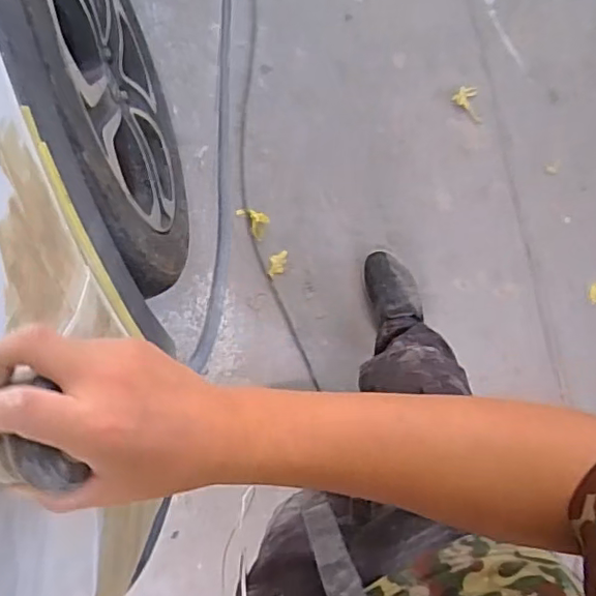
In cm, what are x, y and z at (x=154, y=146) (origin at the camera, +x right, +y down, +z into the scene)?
(-25.0, -26.5, 103.3)

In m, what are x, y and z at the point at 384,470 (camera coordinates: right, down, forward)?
(0.049, 0.098, 0.335)

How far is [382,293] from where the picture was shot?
3.844 feet

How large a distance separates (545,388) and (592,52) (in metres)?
0.710

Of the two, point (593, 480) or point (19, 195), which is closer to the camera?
point (593, 480)

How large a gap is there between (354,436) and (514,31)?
1144 millimetres

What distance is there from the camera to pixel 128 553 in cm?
54.0

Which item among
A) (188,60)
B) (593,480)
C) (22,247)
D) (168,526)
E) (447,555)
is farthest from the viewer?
(168,526)

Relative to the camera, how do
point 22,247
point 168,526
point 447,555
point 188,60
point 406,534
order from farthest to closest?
point 168,526
point 188,60
point 406,534
point 447,555
point 22,247

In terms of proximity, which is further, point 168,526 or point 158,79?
point 168,526

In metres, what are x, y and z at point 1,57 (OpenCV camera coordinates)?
(-0.218, -0.177, 0.435)

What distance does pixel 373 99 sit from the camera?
1.196 metres

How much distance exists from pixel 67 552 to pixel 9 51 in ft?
1.261

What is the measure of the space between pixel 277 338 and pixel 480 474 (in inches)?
35.97

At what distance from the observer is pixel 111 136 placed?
0.755 metres

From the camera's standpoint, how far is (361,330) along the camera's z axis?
1.212 meters

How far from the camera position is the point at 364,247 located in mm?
1186

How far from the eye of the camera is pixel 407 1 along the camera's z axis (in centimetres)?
118.5

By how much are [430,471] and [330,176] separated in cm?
94.5

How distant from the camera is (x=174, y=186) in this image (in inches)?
41.00

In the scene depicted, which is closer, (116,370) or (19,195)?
(116,370)

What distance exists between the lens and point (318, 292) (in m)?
1.220

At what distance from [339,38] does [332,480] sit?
1.055 metres
